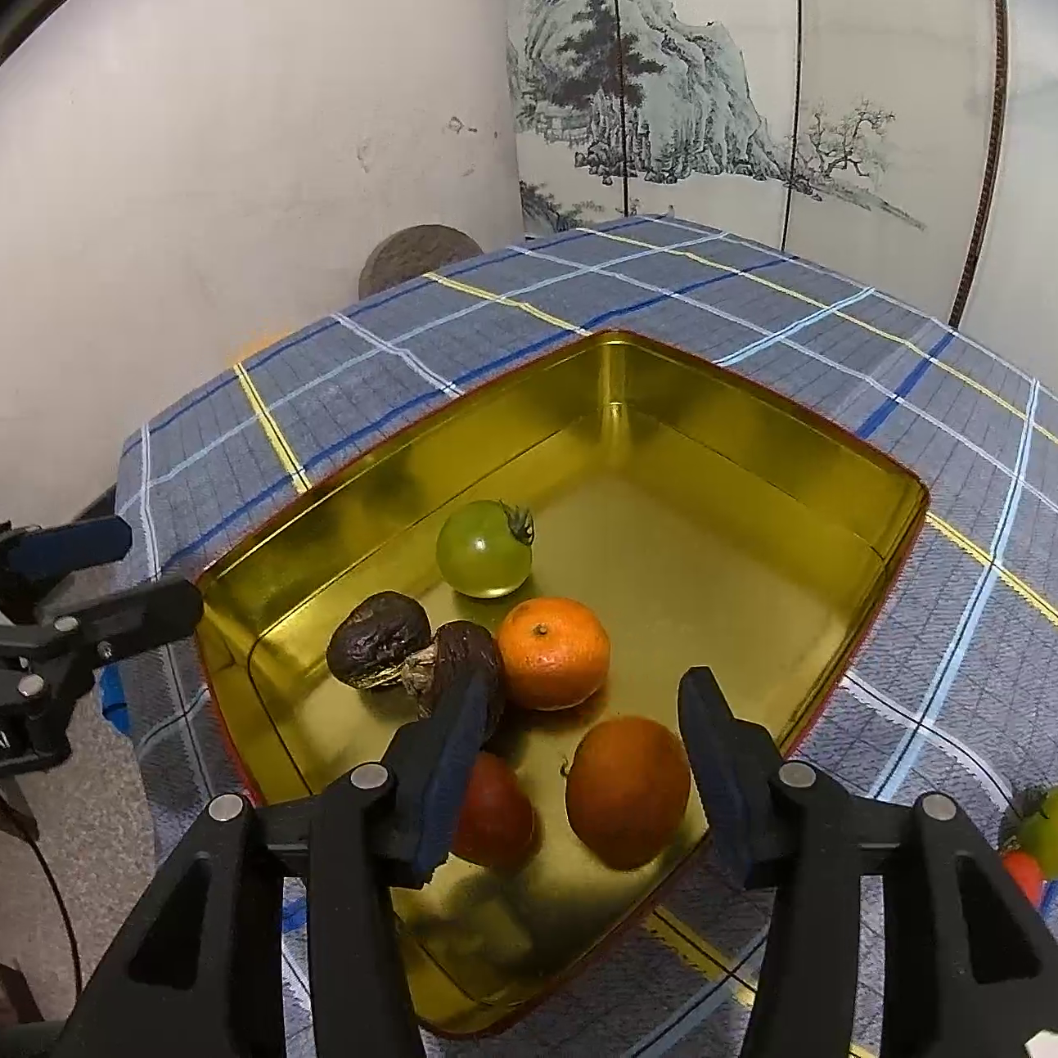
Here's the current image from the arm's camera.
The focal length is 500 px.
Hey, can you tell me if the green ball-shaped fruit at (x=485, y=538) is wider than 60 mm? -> No
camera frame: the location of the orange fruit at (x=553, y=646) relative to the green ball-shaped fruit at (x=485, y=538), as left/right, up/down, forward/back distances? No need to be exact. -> Right: 25 mm; down: 33 mm; back: 26 mm
